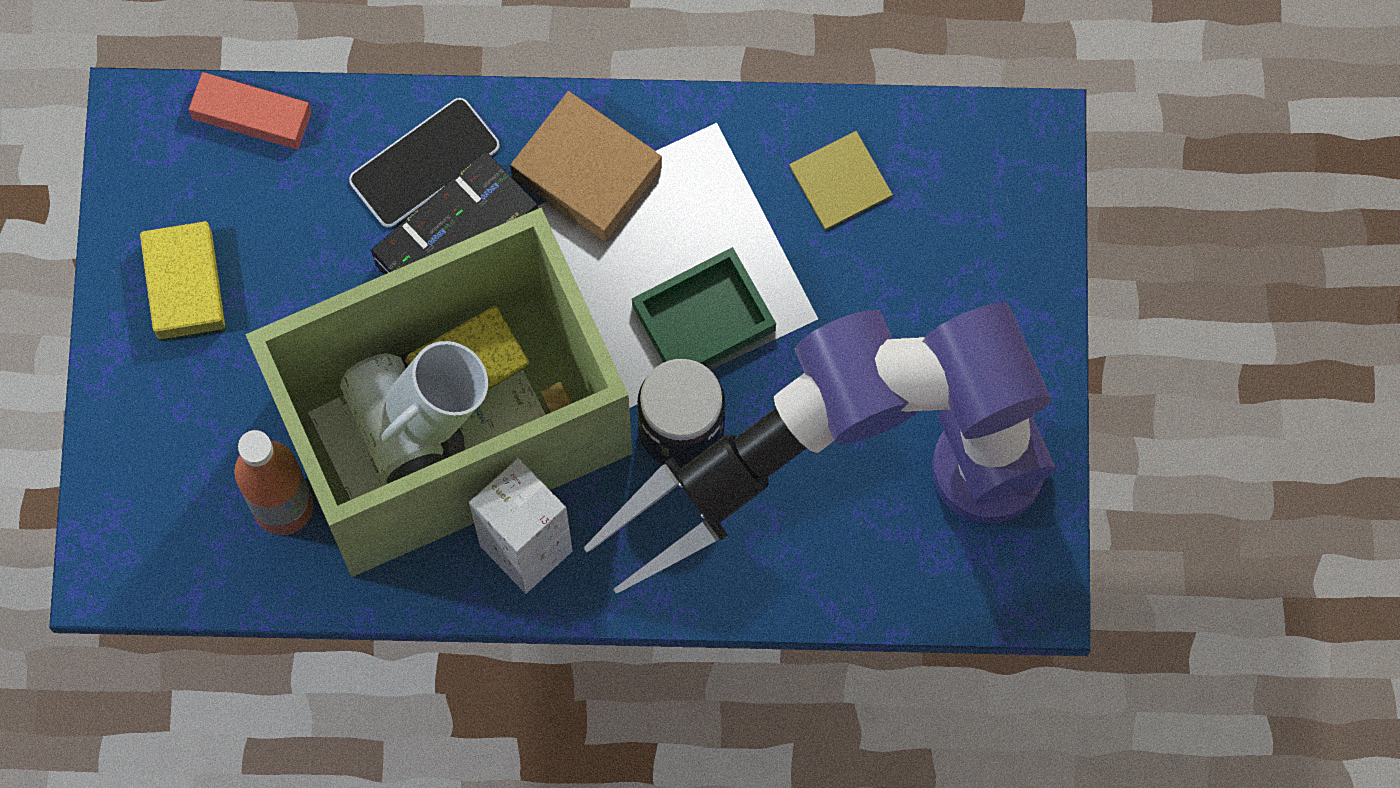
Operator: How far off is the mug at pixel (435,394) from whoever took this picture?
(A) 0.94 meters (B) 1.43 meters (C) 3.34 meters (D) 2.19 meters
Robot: C
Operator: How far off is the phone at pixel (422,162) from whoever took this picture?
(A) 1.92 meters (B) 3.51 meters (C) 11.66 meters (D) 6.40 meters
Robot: B
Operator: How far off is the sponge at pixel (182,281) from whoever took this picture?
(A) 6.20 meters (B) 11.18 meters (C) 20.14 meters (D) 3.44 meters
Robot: D
